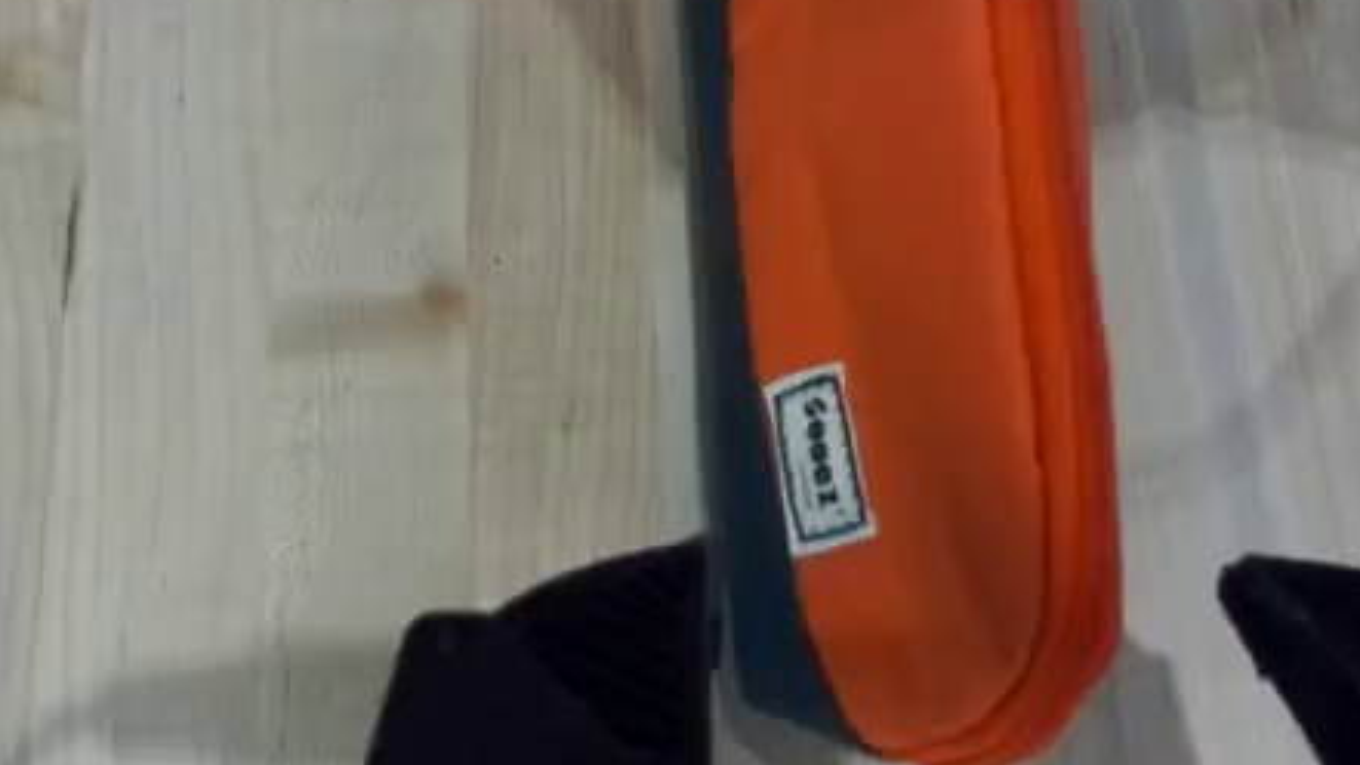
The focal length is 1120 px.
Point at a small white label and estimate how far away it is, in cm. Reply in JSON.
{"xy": [828, 510], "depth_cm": 22.4}
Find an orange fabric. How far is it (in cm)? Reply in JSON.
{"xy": [908, 146], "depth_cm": 20.9}
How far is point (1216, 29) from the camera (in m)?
0.33
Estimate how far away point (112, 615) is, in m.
0.24
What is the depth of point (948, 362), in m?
0.20
